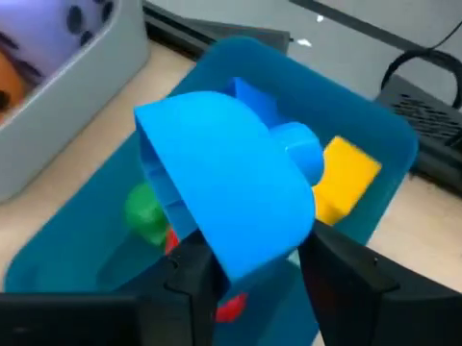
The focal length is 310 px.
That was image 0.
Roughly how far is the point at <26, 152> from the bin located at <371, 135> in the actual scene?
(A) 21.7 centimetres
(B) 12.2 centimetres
(A) 21.7 centimetres
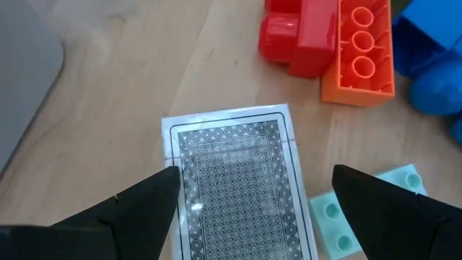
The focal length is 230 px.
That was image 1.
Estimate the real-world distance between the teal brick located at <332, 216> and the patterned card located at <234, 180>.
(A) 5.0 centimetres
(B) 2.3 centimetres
(A) 5.0 centimetres
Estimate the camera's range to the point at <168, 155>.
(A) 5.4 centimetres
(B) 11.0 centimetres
(B) 11.0 centimetres
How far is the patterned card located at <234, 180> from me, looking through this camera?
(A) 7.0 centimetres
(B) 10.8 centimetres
(B) 10.8 centimetres
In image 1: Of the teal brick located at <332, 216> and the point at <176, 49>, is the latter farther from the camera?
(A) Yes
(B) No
(A) Yes
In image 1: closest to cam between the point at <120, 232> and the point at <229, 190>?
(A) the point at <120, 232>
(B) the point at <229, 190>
(A) the point at <120, 232>
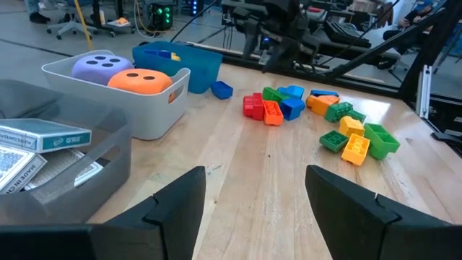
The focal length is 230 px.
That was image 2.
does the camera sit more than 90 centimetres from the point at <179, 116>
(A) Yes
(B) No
(B) No
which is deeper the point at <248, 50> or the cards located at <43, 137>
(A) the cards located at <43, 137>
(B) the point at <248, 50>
(B) the point at <248, 50>
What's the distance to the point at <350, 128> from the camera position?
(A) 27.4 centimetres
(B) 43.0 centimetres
(B) 43.0 centimetres
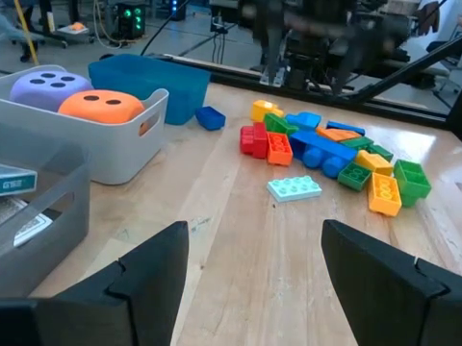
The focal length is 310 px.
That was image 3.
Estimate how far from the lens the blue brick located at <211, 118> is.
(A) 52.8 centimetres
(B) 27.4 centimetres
(A) 52.8 centimetres
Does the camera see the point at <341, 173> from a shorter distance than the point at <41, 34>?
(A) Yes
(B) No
(A) Yes
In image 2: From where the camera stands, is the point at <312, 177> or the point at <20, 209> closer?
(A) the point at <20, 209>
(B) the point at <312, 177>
(B) the point at <312, 177>
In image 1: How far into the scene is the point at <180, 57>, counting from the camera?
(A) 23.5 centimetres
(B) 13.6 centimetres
(B) 13.6 centimetres
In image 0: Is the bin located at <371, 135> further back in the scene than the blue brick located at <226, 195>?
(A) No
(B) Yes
(B) Yes
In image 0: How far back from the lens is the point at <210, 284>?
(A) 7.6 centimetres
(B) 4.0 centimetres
(A) 7.6 centimetres
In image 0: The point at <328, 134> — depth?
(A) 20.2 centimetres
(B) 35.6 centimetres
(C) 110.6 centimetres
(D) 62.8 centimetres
(A) 20.2 centimetres
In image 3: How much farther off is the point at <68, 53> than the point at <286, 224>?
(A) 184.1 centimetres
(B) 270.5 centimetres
(B) 270.5 centimetres
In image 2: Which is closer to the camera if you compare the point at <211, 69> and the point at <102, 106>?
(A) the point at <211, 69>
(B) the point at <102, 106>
(B) the point at <102, 106>
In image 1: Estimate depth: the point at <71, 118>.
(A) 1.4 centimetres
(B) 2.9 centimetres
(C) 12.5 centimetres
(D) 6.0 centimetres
(C) 12.5 centimetres
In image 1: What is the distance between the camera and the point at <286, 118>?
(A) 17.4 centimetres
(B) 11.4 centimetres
(B) 11.4 centimetres
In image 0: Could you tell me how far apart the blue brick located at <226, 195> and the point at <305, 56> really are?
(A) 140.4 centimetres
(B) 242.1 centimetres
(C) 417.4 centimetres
(A) 140.4 centimetres
